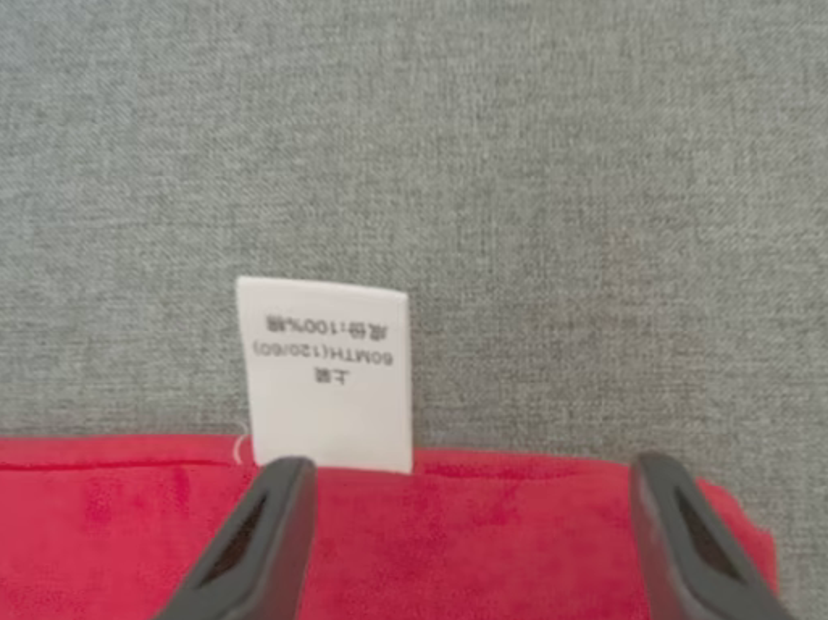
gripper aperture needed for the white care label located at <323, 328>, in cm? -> That'd be about 2.4 cm.
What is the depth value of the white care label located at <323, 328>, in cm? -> Its depth is about 11.3 cm.
